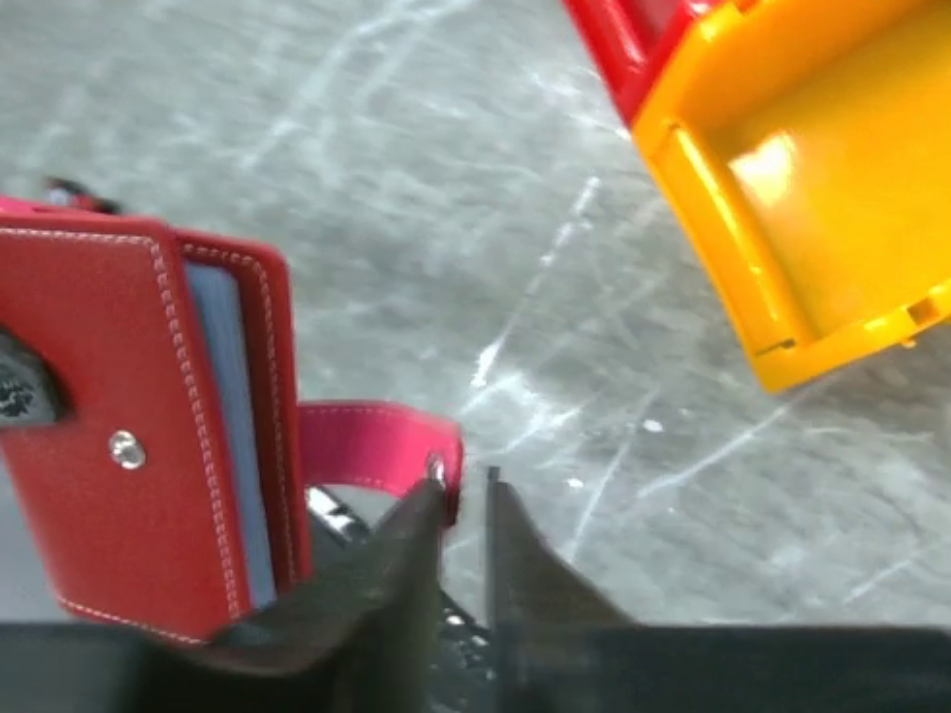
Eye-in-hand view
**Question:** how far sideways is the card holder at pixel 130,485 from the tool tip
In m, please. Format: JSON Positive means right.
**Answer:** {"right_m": -0.074}

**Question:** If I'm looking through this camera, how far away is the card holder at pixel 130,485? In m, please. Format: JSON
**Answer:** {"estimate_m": 0.167}

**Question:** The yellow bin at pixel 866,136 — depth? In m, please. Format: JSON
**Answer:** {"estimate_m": 0.297}

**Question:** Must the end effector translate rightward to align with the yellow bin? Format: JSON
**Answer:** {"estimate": true}

